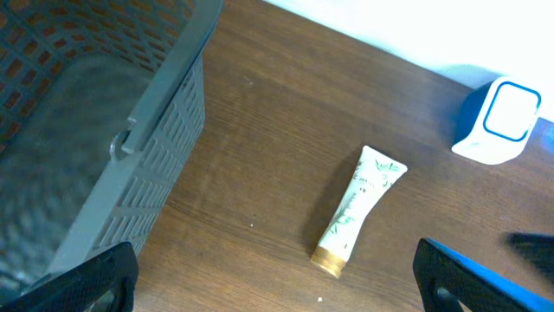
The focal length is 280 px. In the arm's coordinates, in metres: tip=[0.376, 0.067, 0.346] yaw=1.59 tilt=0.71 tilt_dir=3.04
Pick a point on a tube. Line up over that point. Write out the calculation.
Tube: at (379, 170)
Spot straight below the gripper: (253, 234)
Error right in the image ≈ 0.200 m
Error up in the image ≈ 0.102 m
Image right, in the arm's axes = (cos(yaw), sin(yaw)) = (cos(1.59), sin(1.59)) = (-0.019, 1.000)
Image up, in the arm's axes = (-sin(yaw), cos(yaw)) = (-1.000, -0.019)
Move = error right × image right + error up × image up = 0.200 × (-0.019, 1.000) + 0.102 × (-1.000, -0.019) = (-0.106, 0.198) m
New position = tip + move = (0.376, 0.067) + (-0.106, 0.198) = (0.270, 0.265) m
Distance to move = √((-0.106)² + 0.198²) = 0.225 m
Lined up to begin with (within 0.02 m)? 0.225 ≥ 0.02, so no
